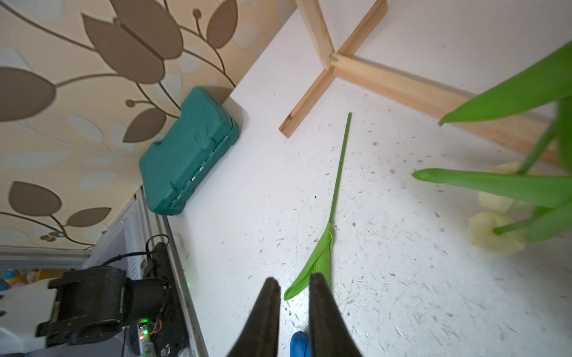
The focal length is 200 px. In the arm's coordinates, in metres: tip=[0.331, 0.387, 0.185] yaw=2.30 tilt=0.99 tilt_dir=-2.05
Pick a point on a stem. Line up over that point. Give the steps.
Stem: pixel (340, 165)
Spot straight below the gripper: (360, 280)
Gap right in the image: about -0.009 m
Gap up in the image: about 0.141 m
Image right, in the arm's axes = (cos(yaw), sin(yaw)) = (cos(2.30), sin(2.30)) = (-0.666, 0.746)
Image up, in the arm's axes = (-sin(yaw), cos(yaw)) = (-0.746, -0.666)
Move = gap right * image right + gap up * image up = -0.009 * (-0.666, 0.746) + 0.141 * (-0.746, -0.666) = (-0.099, -0.101) m
New position = tip + move = (0.331, 0.387) + (-0.099, -0.101) = (0.232, 0.286) m
Distance to move = sqrt((-0.099)^2 + (-0.101)^2) = 0.141 m
Lined up already (within 0.02 m)? 0.141 >= 0.02, so no
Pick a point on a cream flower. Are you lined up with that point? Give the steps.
Cream flower: pixel (507, 243)
Spot straight below the gripper: (360, 280)
Gap right in the image: about 0.134 m
Gap up in the image: about 0.031 m
Image right, in the arm's axes = (cos(yaw), sin(yaw)) = (cos(2.30), sin(2.30)) = (-0.666, 0.746)
Image up, in the arm's axes = (-sin(yaw), cos(yaw)) = (-0.746, -0.666)
Move = gap right * image right + gap up * image up = 0.134 * (-0.666, 0.746) + 0.031 * (-0.746, -0.666) = (-0.112, 0.079) m
New position = tip + move = (0.331, 0.387) + (-0.112, 0.079) = (0.219, 0.466) m
Distance to move = sqrt((-0.112)^2 + 0.079^2) = 0.137 m
Lined up (within 0.02 m)? 0.137 >= 0.02, so no
